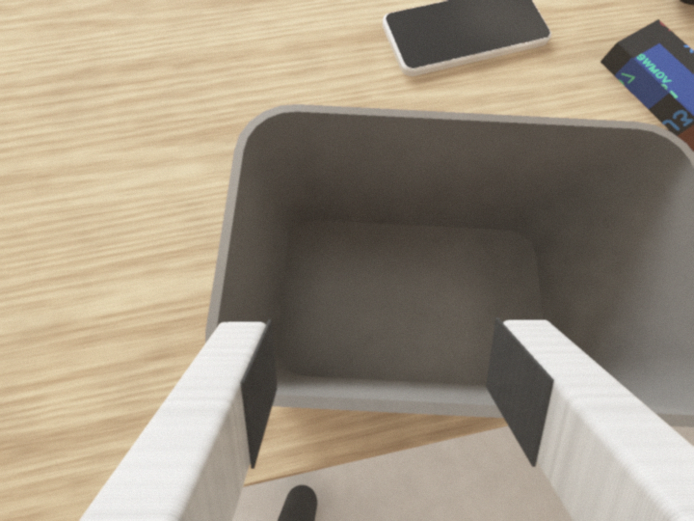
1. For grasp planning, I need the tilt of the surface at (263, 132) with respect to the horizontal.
90 degrees
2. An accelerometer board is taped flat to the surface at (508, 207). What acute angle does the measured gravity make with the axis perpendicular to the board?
90 degrees
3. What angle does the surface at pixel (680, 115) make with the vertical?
0 degrees
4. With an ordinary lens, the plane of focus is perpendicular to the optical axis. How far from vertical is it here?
74 degrees
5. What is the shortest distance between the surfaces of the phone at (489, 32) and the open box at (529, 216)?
13.9 centimetres
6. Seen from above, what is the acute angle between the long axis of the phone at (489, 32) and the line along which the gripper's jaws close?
16 degrees
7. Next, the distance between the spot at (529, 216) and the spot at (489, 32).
19.1 centimetres
